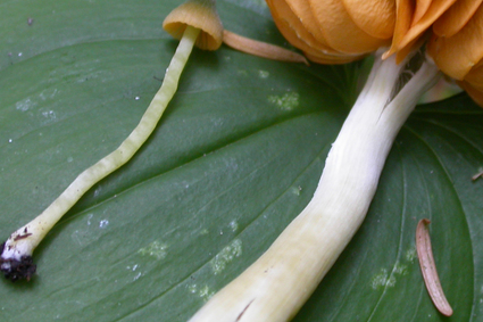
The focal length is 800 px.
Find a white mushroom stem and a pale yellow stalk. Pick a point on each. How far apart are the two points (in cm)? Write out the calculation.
White mushroom stem: at (309, 230), depth: about 9.2 cm
Pale yellow stalk: at (93, 172), depth: about 9.2 cm
Offset across the image: about 2.6 cm
Depth offset = 9.2 - 9.2 = 0.0 cm
Straight-line distance = sqrt(offset across the image^2 + depth offset^2) = sqrt(2.6^2 + 0.0^2) = 2.6 cm
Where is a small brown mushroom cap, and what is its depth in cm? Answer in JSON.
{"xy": [197, 18], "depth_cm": 9.8}
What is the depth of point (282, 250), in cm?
9.0
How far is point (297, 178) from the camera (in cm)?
10.0
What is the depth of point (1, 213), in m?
0.09
